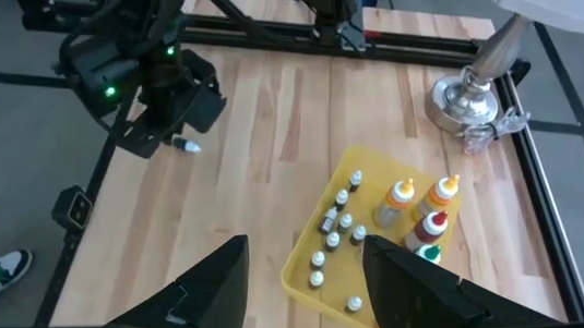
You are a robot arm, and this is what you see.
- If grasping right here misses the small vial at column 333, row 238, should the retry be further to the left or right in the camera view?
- right
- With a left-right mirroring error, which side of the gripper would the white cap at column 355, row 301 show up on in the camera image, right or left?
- left
